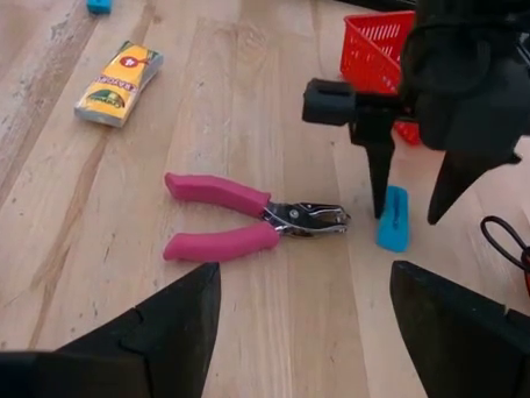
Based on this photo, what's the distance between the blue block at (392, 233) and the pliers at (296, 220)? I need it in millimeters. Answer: 79
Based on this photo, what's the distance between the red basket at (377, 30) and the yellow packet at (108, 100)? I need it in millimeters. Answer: 296
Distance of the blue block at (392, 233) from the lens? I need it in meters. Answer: 0.289
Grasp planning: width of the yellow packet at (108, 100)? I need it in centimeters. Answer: 3.5
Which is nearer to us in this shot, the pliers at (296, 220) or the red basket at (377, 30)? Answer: pliers
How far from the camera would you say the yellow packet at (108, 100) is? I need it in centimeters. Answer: 28.6
